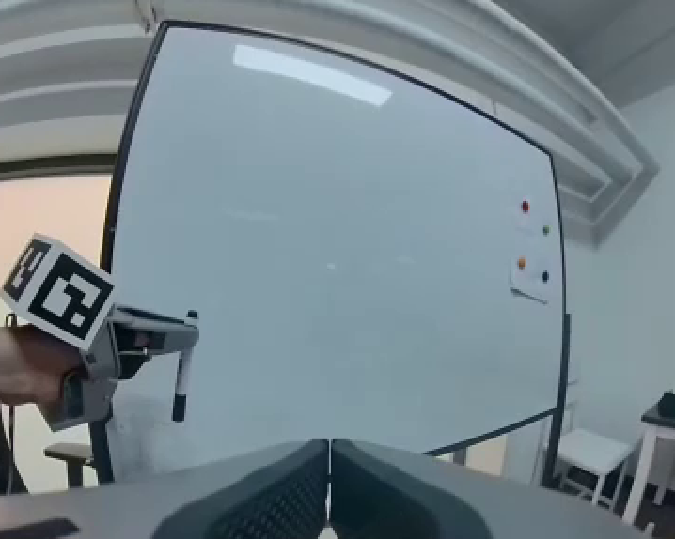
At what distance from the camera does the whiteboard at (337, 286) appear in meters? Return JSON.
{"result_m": 0.506}
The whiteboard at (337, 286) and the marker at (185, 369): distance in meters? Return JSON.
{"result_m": 0.286}
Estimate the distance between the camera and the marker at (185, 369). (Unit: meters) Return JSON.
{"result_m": 0.311}
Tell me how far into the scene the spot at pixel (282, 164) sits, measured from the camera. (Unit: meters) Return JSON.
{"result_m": 0.498}
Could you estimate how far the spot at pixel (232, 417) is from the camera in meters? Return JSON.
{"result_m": 0.405}
